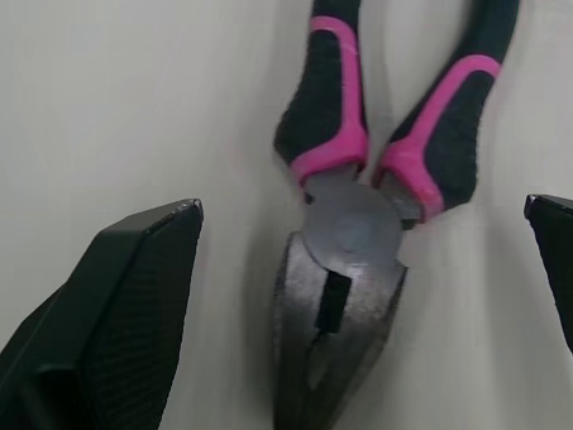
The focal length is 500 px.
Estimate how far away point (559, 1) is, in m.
0.145
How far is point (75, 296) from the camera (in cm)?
6.3
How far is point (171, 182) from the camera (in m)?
0.125
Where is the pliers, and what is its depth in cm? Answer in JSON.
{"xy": [340, 276], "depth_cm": 10.2}
